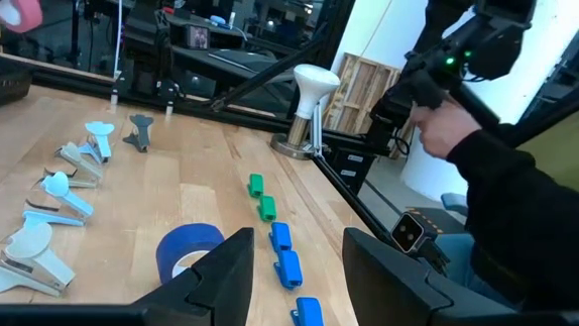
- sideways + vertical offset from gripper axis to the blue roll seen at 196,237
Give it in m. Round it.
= left: 0.06, down: 0.07
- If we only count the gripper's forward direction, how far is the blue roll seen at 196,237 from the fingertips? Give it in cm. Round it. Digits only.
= 12
